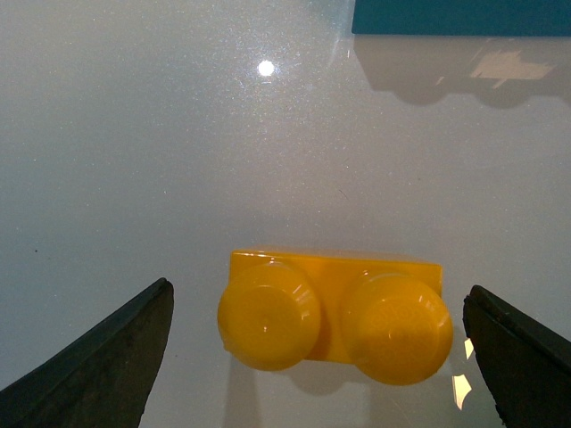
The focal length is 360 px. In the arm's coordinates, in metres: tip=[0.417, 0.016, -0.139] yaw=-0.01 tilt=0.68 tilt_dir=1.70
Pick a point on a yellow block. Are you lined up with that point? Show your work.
Yellow block: at (334, 323)
Where the gripper would land if lowered vertically: (315, 294)
Gap right in the picture ≈ 0.005 m
Gap up in the picture ≈ -0.008 m
Picture right, in the arm's axes = (cos(yaw), sin(yaw)) = (cos(-0.01), sin(-0.01)) = (1.000, -0.010)
Picture up, in the arm's axes = (-sin(yaw), cos(yaw)) = (0.010, 1.000)
Move = gap right × picture right + gap up × picture up = 0.005 × (1.000, -0.010) + (-0.008) × (0.010, 1.000) = (0.005, -0.008) m
Target = tip + move = (0.417, 0.016) + (0.005, -0.008) = (0.422, 0.008) m
Length of the move = √(0.005² + (-0.008)²) = 0.009 m
Lined up (within 0.02 m)? 0.009 < 0.02, so yes
